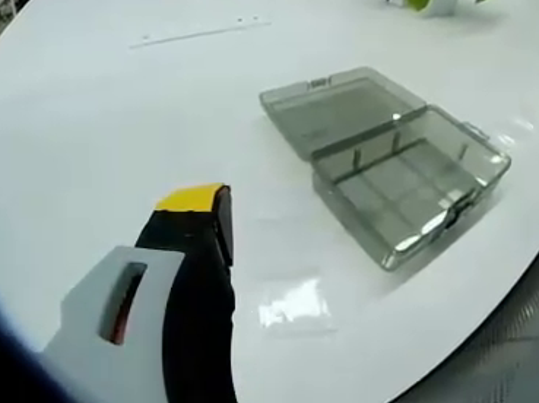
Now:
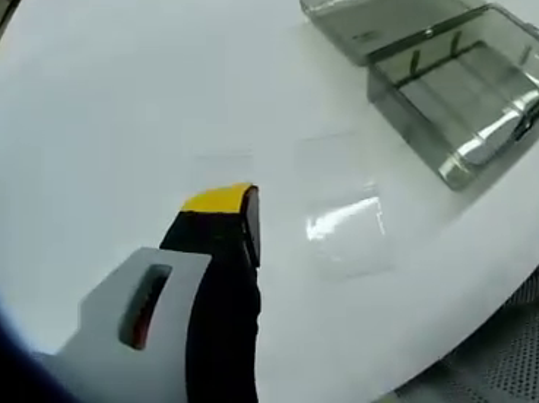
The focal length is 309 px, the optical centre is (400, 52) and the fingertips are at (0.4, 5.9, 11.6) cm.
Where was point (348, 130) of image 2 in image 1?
[293, 216]
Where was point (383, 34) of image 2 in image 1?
[329, 133]
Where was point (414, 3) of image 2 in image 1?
[361, 103]
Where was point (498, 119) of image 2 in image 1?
[433, 210]
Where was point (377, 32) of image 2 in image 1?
[324, 131]
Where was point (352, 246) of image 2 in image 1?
[296, 316]
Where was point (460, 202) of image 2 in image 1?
[393, 281]
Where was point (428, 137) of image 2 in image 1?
[362, 228]
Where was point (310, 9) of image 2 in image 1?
[267, 104]
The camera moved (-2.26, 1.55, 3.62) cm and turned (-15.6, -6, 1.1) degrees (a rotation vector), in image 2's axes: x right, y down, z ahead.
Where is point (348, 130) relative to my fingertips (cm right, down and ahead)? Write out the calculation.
Match in image 1: (293, 216)
Lens distortion: too large to triangulate
Depth by eye ≈ 22.8 cm
Right of the camera ≈ -4.0 cm
Down from the camera ≈ 6.0 cm
From the fingertips = (right, down, depth) - fingertips = (-4.0, 6.0, 22.8) - (0.4, 5.9, 11.6) = (-4.4, 0.1, 11.2) cm
Between the fingers? no
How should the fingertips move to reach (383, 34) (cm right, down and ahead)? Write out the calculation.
Match in image 1: (329, 133)
Lens distortion: too large to triangulate
Depth by eye ≈ 27.4 cm
Right of the camera = (x - centre x) * depth / focal length = (383 - 400) * 27.4 / 309 = -1.5 cm
Down from the camera = (y - centre y) * depth / focal length = (34 - 52) * 27.4 / 309 = -1.6 cm
From the fingertips = (right, down, depth) - fingertips = (-1.5, -1.6, 27.4) - (0.4, 5.9, 11.6) = (-1.9, -7.5, 15.8) cm
Between the fingers? no
